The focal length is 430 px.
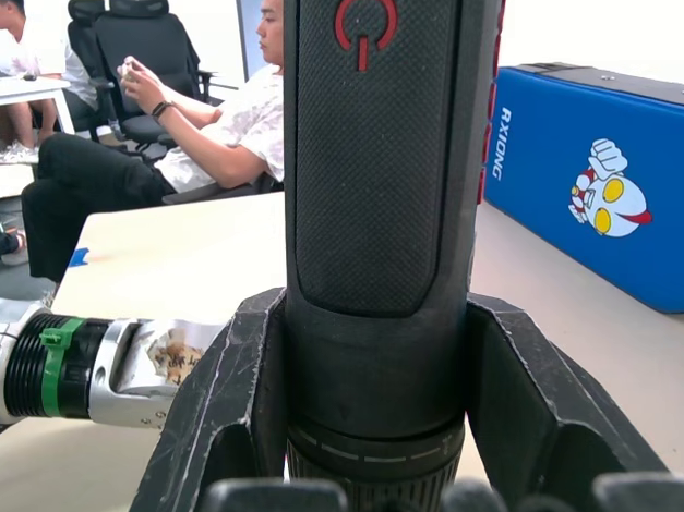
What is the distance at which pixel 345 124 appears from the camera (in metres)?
0.062

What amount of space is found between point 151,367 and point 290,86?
0.718ft

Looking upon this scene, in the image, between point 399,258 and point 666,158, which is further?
point 666,158

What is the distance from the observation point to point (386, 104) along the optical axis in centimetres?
6.0

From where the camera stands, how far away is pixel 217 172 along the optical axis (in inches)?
44.36

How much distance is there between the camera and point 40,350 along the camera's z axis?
0.234 m

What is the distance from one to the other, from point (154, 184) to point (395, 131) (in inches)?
51.35

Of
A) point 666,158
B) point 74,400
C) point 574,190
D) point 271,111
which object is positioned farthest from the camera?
point 271,111

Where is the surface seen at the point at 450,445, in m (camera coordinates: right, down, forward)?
(0.021, 0.036, 0.082)

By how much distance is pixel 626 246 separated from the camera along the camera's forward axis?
446 mm

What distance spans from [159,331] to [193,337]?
2.0cm

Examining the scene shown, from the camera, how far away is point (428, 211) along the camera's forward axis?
0.064m

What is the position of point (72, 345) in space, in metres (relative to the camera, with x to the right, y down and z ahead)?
(-0.151, 0.050, 0.237)

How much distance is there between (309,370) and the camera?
0.250 feet

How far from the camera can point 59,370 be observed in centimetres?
23.2

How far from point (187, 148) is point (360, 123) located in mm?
1166

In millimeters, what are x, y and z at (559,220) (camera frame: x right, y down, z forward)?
(269, -44, 525)

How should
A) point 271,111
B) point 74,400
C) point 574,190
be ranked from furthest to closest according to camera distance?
point 271,111
point 574,190
point 74,400

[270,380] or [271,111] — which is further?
[271,111]

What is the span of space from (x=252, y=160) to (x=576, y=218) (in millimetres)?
841

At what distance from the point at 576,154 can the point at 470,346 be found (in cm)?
49.3

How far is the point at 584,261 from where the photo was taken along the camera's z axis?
50.0cm

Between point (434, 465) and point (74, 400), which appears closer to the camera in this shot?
point (434, 465)
